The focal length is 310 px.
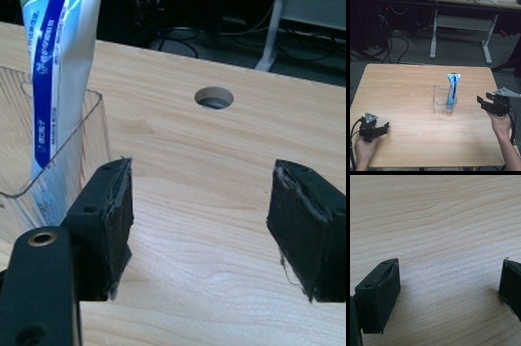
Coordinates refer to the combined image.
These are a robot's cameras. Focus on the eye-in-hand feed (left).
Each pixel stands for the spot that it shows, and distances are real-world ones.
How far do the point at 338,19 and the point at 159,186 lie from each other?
1.461 metres

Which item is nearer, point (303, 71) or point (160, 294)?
point (160, 294)

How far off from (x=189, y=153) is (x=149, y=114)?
0.269 ft

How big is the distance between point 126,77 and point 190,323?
1.094ft

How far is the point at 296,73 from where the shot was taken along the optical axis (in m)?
1.592

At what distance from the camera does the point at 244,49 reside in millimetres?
1733

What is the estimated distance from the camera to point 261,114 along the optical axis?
37.8cm

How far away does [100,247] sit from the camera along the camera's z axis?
73 mm

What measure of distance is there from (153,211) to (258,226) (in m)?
0.095

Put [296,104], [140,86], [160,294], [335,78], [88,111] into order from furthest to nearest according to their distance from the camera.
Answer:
[335,78] → [140,86] → [296,104] → [160,294] → [88,111]

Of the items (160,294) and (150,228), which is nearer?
(160,294)

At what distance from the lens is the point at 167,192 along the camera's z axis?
0.994ft

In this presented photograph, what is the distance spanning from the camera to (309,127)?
36.0 centimetres

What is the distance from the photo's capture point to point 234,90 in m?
0.412

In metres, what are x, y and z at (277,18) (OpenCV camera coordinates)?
(0.481, -0.713, 1.426)

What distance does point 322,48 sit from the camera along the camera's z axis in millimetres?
1754

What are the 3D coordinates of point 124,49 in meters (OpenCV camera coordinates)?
(-0.075, -0.193, 0.491)

